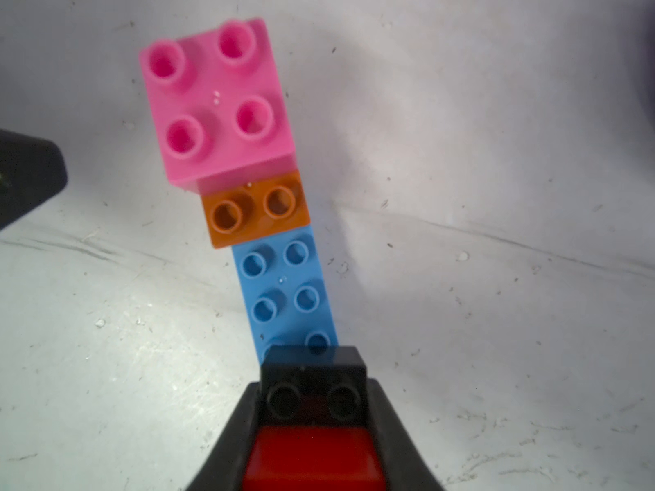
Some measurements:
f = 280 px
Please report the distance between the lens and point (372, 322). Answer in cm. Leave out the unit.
12.7
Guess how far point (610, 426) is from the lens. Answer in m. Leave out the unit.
0.136
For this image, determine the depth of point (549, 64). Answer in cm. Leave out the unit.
13.0
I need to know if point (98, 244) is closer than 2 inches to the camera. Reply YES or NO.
NO
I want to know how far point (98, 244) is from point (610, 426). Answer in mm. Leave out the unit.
244
